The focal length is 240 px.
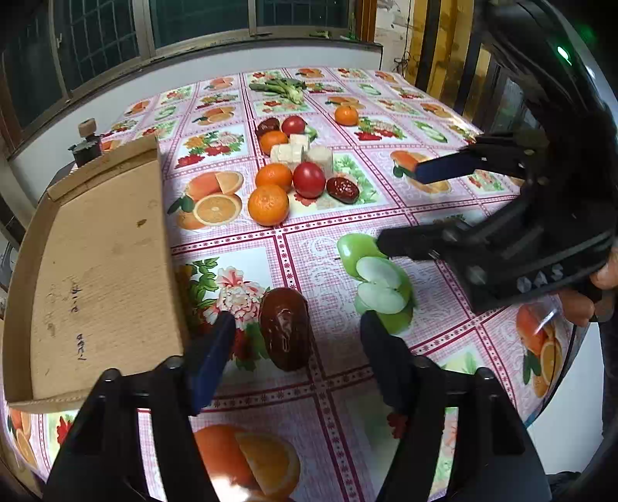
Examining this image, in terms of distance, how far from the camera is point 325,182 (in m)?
0.210

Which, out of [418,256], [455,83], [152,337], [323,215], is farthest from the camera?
[455,83]

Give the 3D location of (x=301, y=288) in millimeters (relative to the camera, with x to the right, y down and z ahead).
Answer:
(3, 24, 162)

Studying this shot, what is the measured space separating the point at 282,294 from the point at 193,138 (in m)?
0.304

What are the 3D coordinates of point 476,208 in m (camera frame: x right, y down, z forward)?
(0.212, -0.053, 0.220)

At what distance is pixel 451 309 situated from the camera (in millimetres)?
147

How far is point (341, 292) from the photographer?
0.527ft

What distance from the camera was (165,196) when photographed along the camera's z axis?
0.226 m

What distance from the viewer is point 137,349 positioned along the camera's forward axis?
12.5 centimetres

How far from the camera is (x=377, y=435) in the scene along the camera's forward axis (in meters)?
0.098

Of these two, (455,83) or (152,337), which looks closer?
(152,337)

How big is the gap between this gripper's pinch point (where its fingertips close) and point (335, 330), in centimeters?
3.1

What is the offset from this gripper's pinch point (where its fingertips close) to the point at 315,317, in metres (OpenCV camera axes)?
(0.012, 0.007, 0.020)

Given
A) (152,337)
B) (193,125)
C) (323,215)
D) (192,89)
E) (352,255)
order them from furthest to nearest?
1. (192,89)
2. (193,125)
3. (323,215)
4. (352,255)
5. (152,337)

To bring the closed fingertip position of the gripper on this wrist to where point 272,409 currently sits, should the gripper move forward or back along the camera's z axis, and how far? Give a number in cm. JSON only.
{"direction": "back", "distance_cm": 1.8}

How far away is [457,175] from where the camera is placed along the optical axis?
143 millimetres

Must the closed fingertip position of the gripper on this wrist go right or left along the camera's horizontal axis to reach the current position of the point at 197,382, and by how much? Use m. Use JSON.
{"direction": "left", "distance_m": 0.034}

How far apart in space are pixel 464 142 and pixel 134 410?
530 millimetres

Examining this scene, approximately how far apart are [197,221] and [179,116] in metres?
0.341

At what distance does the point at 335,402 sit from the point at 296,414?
0.023 meters

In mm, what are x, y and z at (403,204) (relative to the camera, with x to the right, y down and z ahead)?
(105, -49, 217)

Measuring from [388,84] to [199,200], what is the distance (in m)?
0.632

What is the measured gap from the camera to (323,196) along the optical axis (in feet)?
0.722

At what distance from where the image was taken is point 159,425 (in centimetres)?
4.4

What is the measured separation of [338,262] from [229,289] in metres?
0.081

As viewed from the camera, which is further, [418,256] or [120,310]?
[120,310]

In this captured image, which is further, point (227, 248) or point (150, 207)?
point (150, 207)
